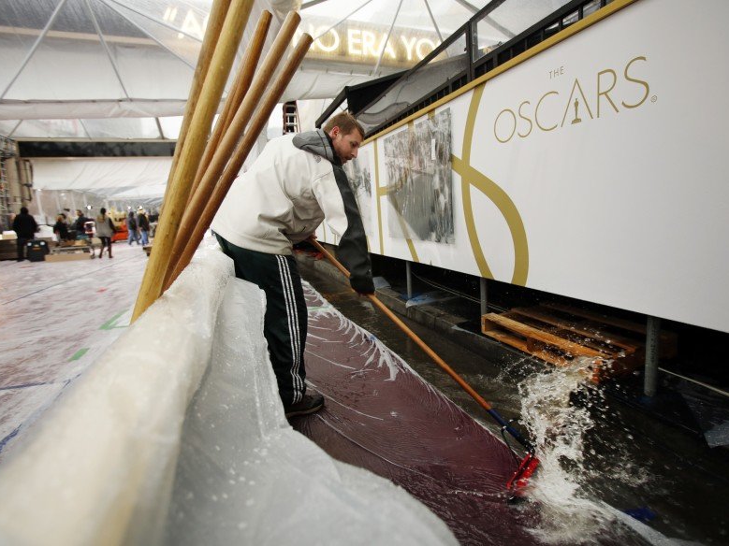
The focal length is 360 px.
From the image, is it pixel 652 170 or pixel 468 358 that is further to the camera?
pixel 468 358

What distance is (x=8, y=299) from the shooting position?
4.99 metres

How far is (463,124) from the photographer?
327cm

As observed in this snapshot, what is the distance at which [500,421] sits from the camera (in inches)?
79.0

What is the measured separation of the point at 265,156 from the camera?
224cm

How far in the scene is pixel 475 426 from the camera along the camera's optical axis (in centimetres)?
212

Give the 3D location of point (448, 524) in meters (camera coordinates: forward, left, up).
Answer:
(1.46, -0.34, -1.02)

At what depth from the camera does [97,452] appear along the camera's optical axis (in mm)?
438

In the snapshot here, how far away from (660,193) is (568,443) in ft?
4.63

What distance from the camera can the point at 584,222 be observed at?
2292 millimetres

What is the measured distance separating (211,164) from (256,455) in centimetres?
84

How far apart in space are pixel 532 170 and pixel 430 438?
1.97 metres

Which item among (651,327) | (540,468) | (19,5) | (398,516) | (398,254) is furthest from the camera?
(19,5)

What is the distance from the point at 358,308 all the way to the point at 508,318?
2.32 m

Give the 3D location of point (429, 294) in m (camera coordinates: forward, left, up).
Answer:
(4.79, -0.87, -0.29)

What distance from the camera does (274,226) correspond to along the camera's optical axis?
7.16 feet

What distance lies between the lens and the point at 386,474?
1763 millimetres

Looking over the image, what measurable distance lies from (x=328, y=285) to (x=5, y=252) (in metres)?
12.3

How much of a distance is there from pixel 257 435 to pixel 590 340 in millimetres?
2467

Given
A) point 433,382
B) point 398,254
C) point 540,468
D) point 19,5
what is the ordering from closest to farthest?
point 540,468 → point 433,382 → point 398,254 → point 19,5

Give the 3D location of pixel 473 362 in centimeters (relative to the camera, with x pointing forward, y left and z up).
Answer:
(307, -94, -76)

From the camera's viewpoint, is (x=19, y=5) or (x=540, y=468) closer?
(x=540, y=468)
